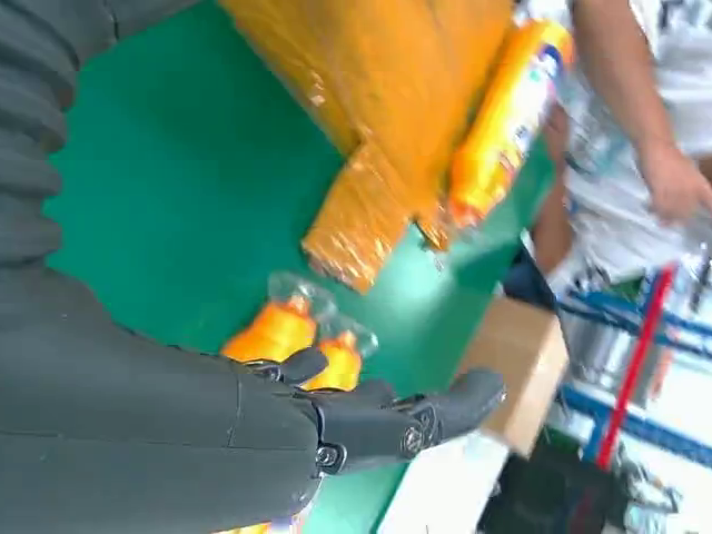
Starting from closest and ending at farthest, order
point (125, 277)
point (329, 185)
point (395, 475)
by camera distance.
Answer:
point (125, 277) < point (329, 185) < point (395, 475)

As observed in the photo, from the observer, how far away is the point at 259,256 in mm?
411

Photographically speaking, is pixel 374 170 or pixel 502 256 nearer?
pixel 374 170

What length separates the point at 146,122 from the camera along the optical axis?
31.0cm

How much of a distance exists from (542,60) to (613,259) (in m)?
0.43

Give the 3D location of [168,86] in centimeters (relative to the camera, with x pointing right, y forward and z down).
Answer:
(-11.9, 31.4, -11.5)

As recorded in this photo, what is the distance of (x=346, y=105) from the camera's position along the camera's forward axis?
1.402ft

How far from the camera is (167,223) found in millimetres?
339

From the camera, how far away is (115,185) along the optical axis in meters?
0.31

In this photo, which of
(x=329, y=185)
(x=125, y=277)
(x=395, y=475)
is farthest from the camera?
(x=395, y=475)

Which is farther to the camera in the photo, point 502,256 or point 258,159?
point 502,256

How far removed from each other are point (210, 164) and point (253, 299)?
0.401 feet

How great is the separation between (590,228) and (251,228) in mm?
654

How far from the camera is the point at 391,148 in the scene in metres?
0.49

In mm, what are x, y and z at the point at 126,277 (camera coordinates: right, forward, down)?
(-151, 328, 7)

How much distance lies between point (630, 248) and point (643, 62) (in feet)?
1.02

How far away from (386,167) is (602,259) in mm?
535

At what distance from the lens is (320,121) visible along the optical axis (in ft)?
1.38

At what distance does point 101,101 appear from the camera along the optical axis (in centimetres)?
28.8

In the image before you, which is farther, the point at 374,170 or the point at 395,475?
the point at 395,475

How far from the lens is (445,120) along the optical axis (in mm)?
540

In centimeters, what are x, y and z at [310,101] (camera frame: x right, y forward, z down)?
(-3.7, 40.3, -13.7)

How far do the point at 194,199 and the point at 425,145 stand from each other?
0.28 meters
